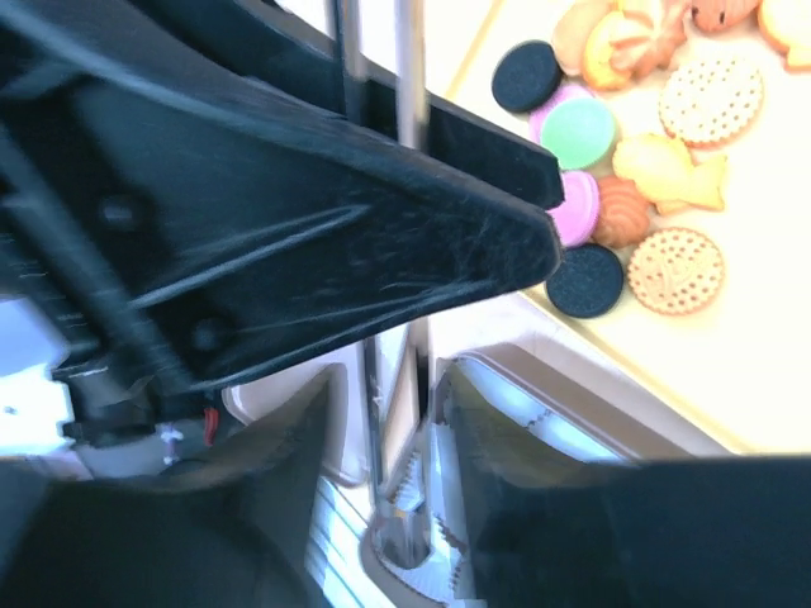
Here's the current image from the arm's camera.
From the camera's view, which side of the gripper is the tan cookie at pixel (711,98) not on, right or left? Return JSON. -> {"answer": "left"}
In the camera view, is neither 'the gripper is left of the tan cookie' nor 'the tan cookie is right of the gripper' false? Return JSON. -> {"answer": "yes"}
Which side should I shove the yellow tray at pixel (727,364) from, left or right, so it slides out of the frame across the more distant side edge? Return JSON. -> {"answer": "right"}
